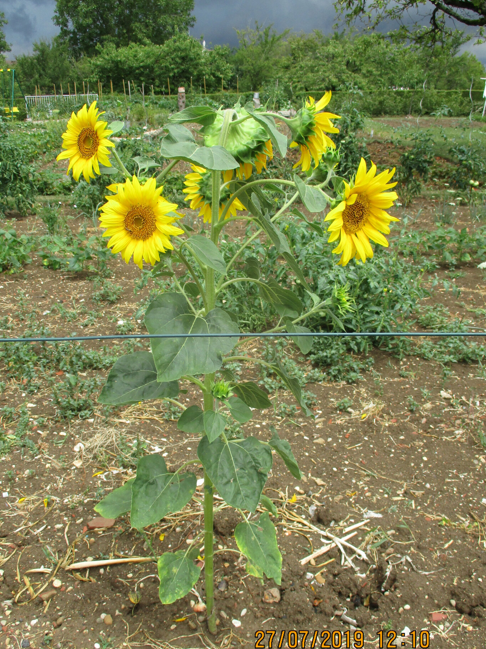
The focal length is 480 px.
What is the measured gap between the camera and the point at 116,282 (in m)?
3.79

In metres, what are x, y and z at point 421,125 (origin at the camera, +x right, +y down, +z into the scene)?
(5.52, -6.14, 15.34)

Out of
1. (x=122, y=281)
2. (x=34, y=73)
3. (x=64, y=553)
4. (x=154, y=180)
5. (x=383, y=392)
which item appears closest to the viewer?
(x=154, y=180)

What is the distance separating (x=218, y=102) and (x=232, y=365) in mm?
18544

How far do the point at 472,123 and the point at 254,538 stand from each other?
19.4 m

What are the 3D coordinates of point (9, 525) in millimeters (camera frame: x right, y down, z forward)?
(-907, 779, 1833)

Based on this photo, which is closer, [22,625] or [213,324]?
[213,324]

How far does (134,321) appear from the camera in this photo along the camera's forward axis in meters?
3.23

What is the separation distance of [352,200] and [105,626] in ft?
4.87

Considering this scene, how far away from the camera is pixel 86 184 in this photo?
529 cm

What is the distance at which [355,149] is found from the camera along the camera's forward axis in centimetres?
616

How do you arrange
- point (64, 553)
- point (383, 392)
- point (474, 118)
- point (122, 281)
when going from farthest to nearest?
point (474, 118), point (122, 281), point (383, 392), point (64, 553)

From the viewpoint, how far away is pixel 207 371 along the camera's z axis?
1.02 meters

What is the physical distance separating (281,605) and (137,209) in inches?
54.3

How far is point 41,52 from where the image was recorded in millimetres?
34822

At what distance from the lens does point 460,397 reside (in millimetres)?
2662

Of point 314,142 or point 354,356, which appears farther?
point 354,356

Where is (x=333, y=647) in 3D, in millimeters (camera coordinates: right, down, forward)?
(289, 1032, 1519)

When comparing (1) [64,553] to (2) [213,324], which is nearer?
(2) [213,324]

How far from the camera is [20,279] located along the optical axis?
12.5 ft

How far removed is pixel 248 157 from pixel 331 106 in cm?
1070

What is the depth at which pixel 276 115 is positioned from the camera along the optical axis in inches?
41.0

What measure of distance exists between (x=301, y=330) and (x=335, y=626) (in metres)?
1.02
